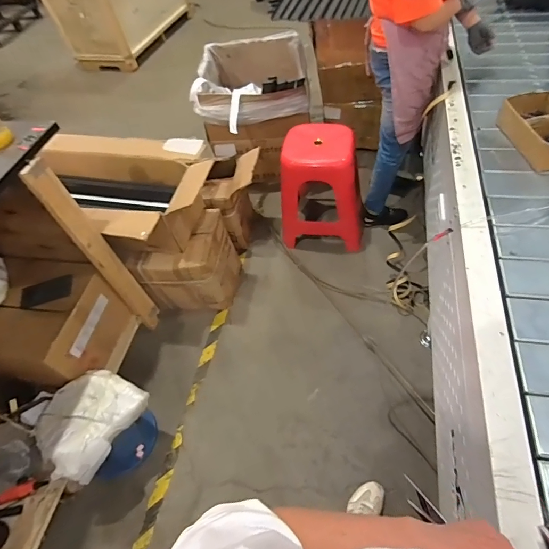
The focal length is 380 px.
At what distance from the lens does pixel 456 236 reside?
87.0 centimetres

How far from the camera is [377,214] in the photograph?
74.26 inches

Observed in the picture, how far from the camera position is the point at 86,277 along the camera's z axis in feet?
4.516

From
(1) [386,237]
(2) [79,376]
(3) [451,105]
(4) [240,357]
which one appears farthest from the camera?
(1) [386,237]

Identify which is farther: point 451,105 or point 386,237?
point 386,237

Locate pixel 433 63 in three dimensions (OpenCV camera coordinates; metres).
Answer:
(0.591, -0.786, 1.315)

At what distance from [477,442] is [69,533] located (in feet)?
4.153

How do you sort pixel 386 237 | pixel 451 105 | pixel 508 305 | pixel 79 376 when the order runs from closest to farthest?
pixel 508 305
pixel 451 105
pixel 79 376
pixel 386 237

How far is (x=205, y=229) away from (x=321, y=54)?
1136mm

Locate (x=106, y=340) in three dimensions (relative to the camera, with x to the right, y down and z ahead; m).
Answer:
(-0.587, 0.230, 1.446)

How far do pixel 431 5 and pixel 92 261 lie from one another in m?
1.326

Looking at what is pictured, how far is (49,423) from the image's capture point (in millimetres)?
1229

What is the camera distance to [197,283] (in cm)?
157.5

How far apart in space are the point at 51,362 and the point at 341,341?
937mm

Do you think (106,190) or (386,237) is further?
(386,237)

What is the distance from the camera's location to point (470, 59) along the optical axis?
135.7cm

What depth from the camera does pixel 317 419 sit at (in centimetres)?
129.8

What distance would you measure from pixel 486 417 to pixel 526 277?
34.5 cm

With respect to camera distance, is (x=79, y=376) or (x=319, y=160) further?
(x=319, y=160)

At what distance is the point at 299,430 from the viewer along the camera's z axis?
1.314 m

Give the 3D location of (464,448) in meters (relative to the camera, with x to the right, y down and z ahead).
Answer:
(0.382, 0.346, 0.732)

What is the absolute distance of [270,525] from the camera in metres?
0.313

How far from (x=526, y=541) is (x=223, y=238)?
1.408 metres
